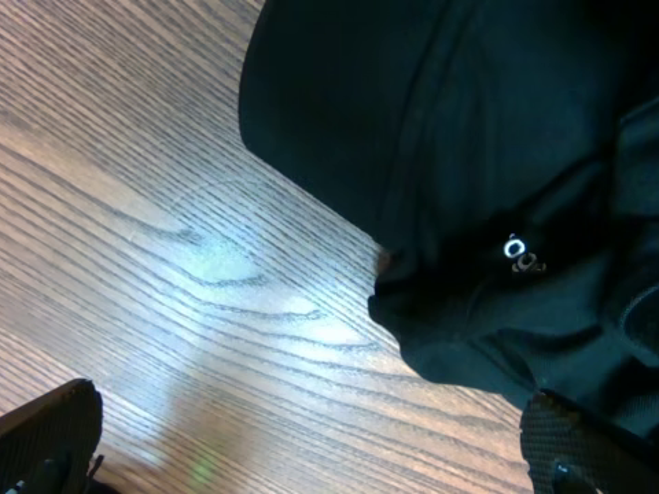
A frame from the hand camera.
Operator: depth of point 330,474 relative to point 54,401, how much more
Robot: 17.9 centimetres.
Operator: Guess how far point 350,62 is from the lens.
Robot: 15.1 centimetres.
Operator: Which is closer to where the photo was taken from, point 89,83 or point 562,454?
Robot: Point 562,454.
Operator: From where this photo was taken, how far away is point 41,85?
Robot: 17.4 centimetres.
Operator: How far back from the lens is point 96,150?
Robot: 18.4 centimetres.
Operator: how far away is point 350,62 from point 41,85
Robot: 12.5 centimetres.
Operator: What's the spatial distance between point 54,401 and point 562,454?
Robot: 9.3 centimetres.
